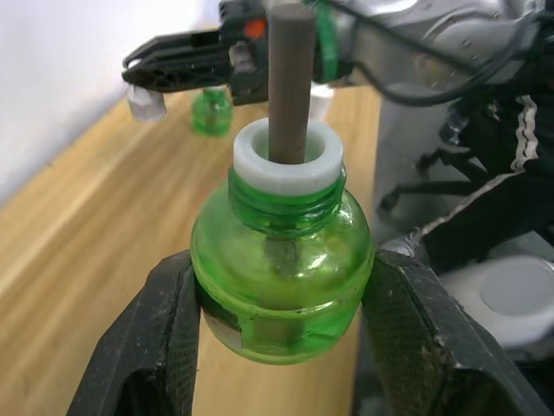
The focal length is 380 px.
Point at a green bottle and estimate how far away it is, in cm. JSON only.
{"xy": [283, 247], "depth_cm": 7.1}
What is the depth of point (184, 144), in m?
0.373
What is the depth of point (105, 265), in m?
0.265
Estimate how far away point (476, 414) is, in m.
0.057
